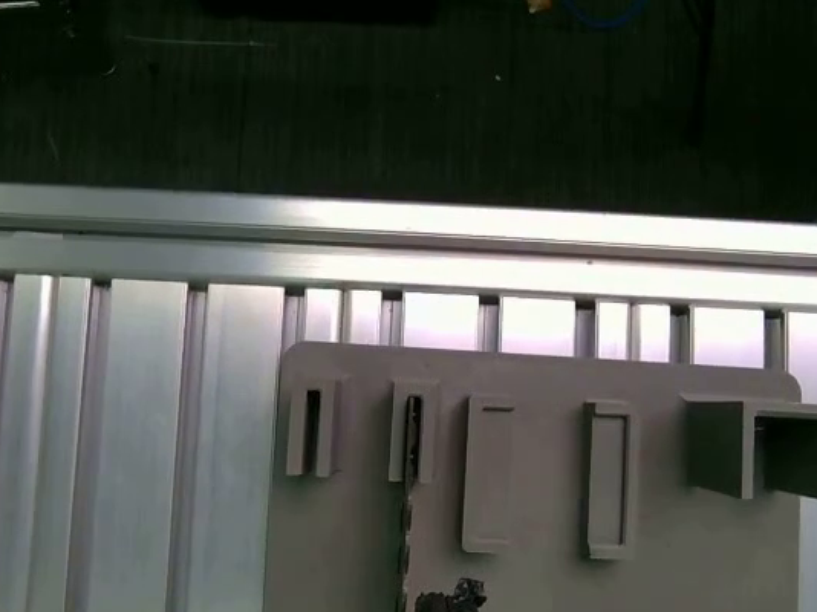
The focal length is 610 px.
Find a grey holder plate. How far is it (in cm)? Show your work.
Position in the image: (600, 488)
Edge pixels: (269, 510), (798, 543)
Size in the image = √((798 − 269)² + (543 − 510)²) = 530 px
True size ≈ 20.8 cm
Depth = focal length × true size / size in the image = 610 × 20.8 / 530 = 23.9 cm
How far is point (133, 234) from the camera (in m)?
0.248
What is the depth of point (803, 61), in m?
1.118
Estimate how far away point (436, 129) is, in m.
1.076
